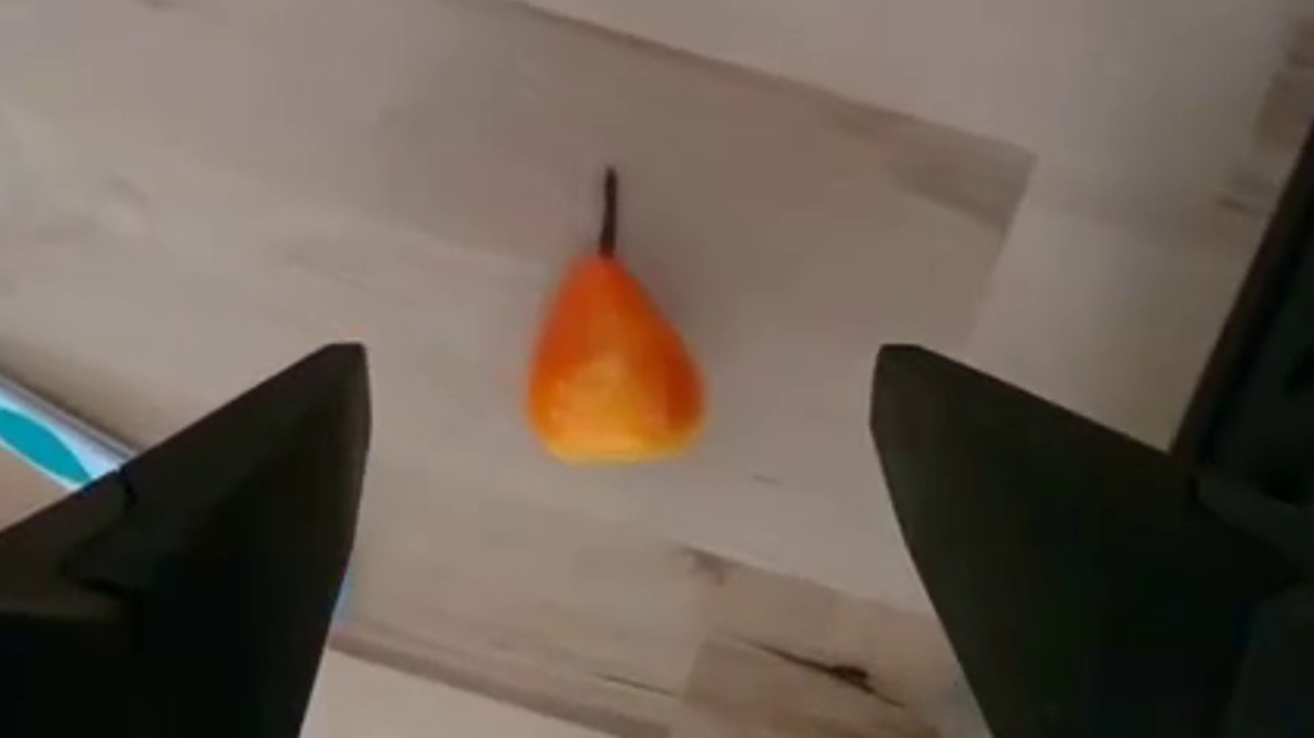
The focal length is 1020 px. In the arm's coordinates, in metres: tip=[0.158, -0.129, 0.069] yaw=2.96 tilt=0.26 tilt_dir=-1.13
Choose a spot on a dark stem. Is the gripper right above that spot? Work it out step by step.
Dark stem: pixel (611, 214)
Where the gripper would land: (660, 268)
Error right in the picture ≈ -0.009 m
Error up in the picture ≈ 0.010 m
Picture right, in the arm's axes = (cos(yaw), sin(yaw)) = (cos(2.96), sin(2.96)) = (-0.984, 0.181)
Picture up, in the arm's axes = (-sin(yaw), cos(yaw)) = (-0.181, -0.984)
Move = error right × picture right + error up × picture up = -0.009 × (-0.984, 0.181) + 0.010 × (-0.181, -0.984) = (0.007, -0.011) m
Target = tip + move = (0.158, -0.129) + (0.007, -0.011) = (0.165, -0.140) m
Distance to move = √(0.007² + (-0.011)²) = 0.013 m
Lined up (within 0.02 m)? 0.013 < 0.02, so yes
